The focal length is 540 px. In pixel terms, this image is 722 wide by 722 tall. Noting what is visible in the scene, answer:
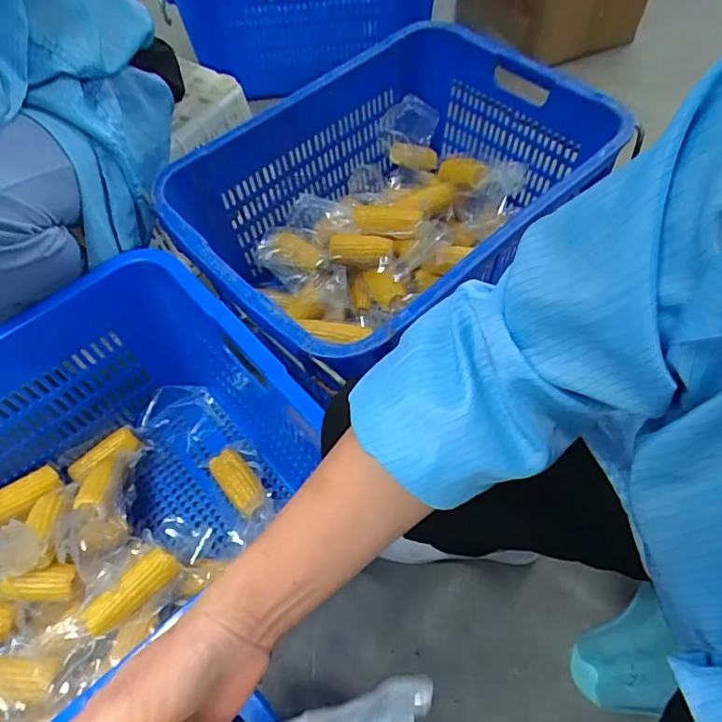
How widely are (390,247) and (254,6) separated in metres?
0.627

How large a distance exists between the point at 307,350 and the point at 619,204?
0.408 m

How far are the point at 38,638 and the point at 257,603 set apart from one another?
0.507 metres

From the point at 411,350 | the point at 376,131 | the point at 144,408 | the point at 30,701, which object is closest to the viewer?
the point at 411,350

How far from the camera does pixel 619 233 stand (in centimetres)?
23.3

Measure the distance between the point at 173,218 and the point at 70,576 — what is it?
468 mm

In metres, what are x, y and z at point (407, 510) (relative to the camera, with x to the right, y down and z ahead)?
(0.028, 0.091, 0.328)

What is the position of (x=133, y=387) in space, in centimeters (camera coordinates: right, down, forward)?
(-34.8, 4.1, 82.4)

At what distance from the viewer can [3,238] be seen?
0.538 meters

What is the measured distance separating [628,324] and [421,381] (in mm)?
126

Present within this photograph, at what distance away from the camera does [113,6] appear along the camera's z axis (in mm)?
678

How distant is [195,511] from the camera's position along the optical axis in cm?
81.3

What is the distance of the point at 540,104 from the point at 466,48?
162 mm

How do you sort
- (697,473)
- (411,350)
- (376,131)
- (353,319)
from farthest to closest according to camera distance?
(376,131) → (353,319) → (411,350) → (697,473)

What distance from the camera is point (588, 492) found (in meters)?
0.413

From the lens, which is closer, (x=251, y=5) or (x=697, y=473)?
(x=697, y=473)

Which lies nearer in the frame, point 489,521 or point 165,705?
point 165,705

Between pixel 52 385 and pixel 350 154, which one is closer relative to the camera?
pixel 52 385

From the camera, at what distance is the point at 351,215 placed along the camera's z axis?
964 mm

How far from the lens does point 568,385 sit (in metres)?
0.288

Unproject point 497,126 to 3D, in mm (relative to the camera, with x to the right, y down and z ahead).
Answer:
(258, -442, 1014)

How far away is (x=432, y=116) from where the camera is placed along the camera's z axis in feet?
3.531

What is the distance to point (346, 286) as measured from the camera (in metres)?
0.904
